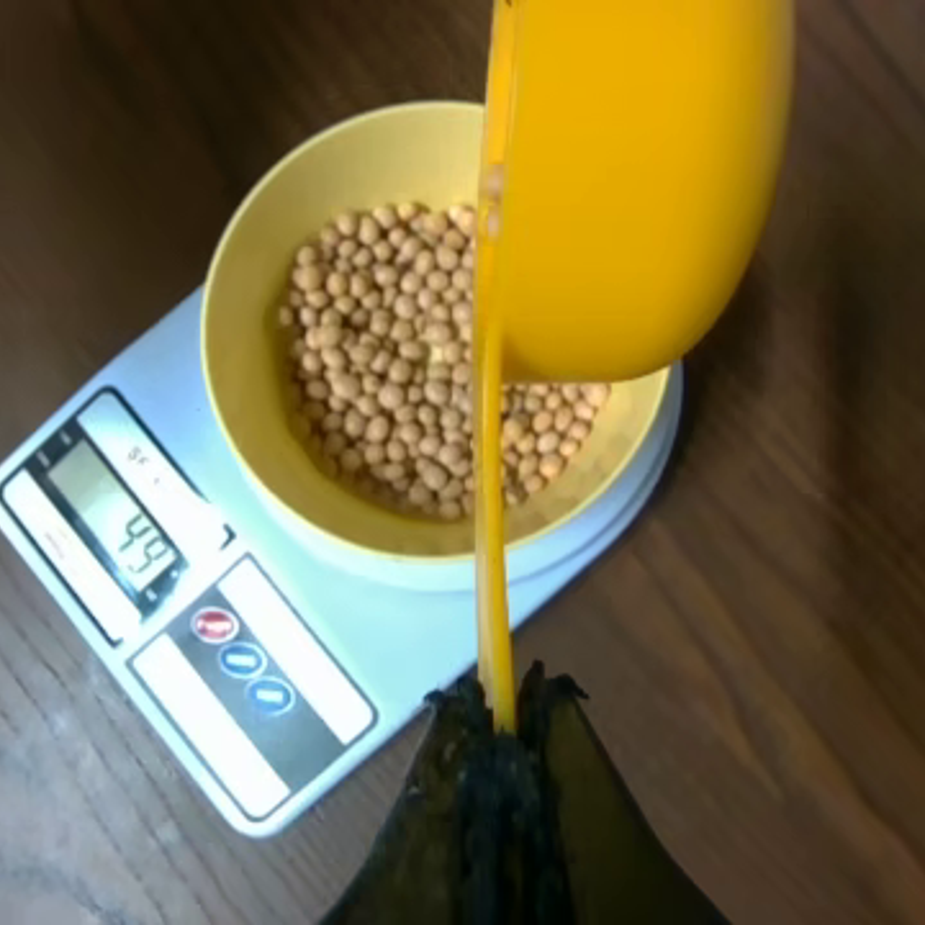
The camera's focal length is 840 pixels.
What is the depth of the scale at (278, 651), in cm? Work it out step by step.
True span: about 15.1 cm
Opposite edges: (81, 391), (387, 738)
Span in pixels = sqrt((387 - 81)^2 + (738 - 391)^2) = 463 px
Distance from the camera = focal length * true span / span in pixels = 840 * 15.1 / 463 = 27.4 cm
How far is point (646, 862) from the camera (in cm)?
6.0
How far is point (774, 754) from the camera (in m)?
0.274
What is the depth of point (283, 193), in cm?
22.1
